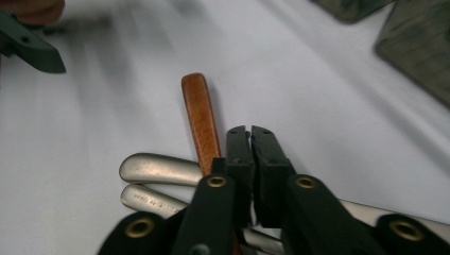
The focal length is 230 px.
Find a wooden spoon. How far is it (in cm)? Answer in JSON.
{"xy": [200, 117], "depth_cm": 12.9}
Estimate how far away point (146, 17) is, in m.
0.216
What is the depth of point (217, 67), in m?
0.170
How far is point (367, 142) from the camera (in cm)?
12.4
